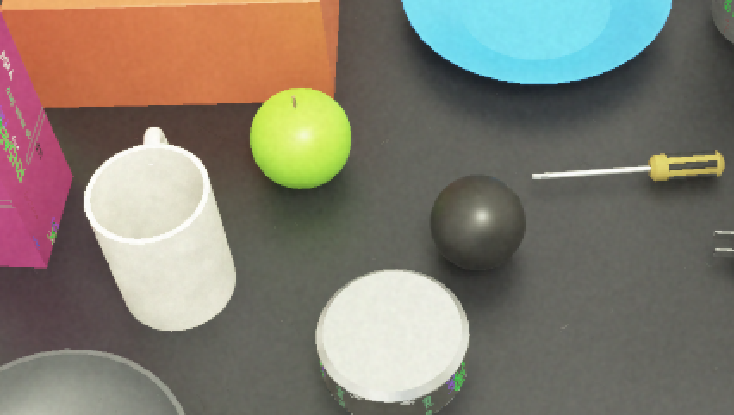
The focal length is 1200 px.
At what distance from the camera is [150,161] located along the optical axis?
0.690 meters

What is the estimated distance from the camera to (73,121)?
0.819 meters

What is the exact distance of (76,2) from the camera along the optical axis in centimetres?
75.2

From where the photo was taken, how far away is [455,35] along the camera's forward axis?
0.829 m

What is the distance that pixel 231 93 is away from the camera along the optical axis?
810 millimetres

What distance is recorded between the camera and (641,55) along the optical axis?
32.22 inches

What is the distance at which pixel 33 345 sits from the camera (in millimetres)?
716

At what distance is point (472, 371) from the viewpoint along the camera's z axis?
685 mm
